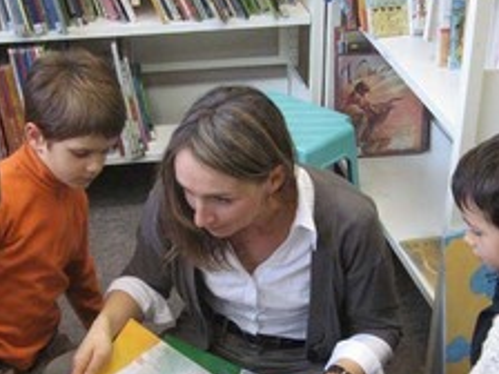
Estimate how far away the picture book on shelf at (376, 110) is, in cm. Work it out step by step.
Edge pixels: (373, 51), (372, 156)
Real size ≈ 30.1 cm
Size in the image = √((373 - 372)² + (156 - 51)²) = 105 px
Focal length ≈ 970 px
Distance from the camera = focal length × real size / size in the image = 970 × 30.1 / 105 = 278.1 cm
